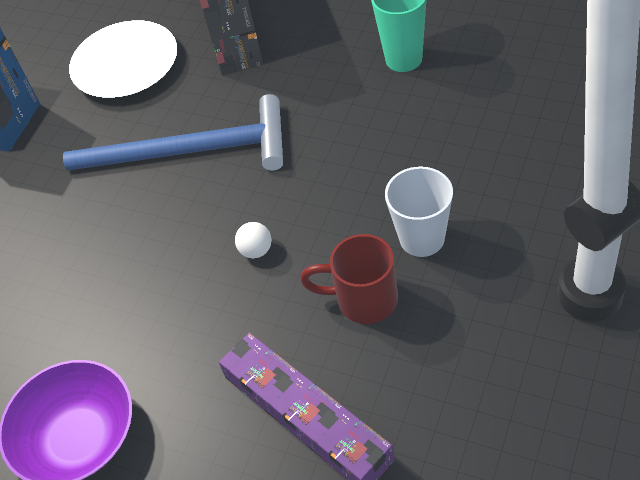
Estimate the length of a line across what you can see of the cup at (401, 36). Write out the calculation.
Physical size: about 5.6 cm
Edge pixels: (380, 36), (423, 36)
Size in the image = 423 - 380 = 43 px
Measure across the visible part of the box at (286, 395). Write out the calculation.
Physical size: about 20.7 cm
Edge pixels: (230, 351), (382, 472)
Size in the image = sqrt((382 - 230)^2 + (472 - 351)^2) = 194 px
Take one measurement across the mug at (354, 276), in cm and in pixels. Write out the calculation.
Physical size: about 9.5 cm
Edge pixels: (334, 250), (386, 317)
Size in the image = sqrt((386 - 334)^2 + (317 - 250)^2) = 85 px
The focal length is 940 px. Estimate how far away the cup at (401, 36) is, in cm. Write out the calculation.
Depth = focal length * physical size / size in the image = 940 * 5.6 / 43 = 122.4 cm
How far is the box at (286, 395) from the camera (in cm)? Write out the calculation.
Depth = focal length * physical size / size in the image = 940 * 20.7 / 194 = 100.3 cm
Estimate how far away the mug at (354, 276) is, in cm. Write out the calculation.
Depth = focal length * physical size / size in the image = 940 * 9.5 / 85 = 105.1 cm
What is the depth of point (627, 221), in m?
0.890
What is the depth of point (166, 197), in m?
1.194
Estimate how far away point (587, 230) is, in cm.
89.7
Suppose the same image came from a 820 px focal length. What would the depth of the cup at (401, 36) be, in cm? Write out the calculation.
Depth = focal length * physical size / size in the image = 820 * 5.6 / 43 = 106.8 cm
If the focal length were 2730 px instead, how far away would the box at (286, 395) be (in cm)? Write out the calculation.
Depth = focal length * physical size / size in the image = 2730 * 20.7 / 194 = 291.3 cm
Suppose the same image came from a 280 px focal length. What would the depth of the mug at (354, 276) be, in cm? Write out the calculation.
Depth = focal length * physical size / size in the image = 280 * 9.5 / 85 = 31.3 cm
